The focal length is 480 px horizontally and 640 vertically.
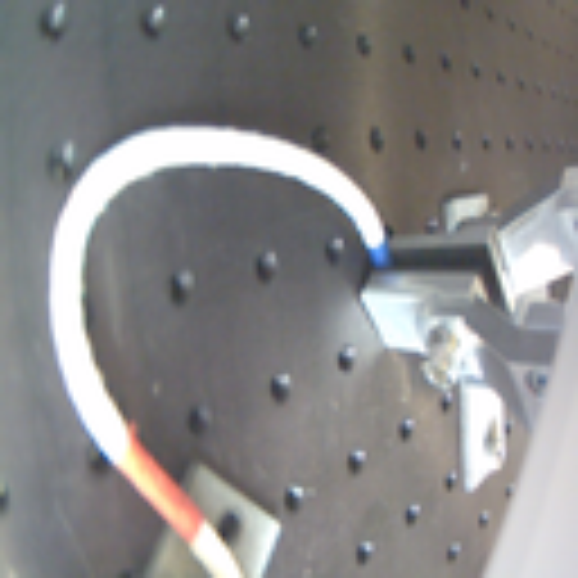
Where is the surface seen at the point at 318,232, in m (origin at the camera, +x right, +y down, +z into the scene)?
(0.009, -0.013, 0.136)

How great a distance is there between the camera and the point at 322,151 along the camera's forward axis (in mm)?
139

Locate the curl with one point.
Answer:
(74, 228)

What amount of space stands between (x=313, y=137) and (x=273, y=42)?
25 mm

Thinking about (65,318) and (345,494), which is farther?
(345,494)

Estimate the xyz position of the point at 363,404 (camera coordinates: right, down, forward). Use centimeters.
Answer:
(2.4, 2.6, 14.6)

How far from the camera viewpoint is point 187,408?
111 mm

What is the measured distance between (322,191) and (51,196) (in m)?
0.075

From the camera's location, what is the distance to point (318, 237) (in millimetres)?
136

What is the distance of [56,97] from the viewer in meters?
0.093

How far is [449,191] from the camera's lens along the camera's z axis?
0.584 feet

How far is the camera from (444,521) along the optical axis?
0.571ft

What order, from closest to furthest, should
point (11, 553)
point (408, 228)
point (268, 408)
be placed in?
point (11, 553), point (268, 408), point (408, 228)

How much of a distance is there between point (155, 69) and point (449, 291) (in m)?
0.084

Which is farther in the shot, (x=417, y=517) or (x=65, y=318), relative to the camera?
(x=417, y=517)

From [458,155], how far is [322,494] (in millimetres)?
114

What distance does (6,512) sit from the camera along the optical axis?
0.278 feet

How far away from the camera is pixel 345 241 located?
0.469 ft
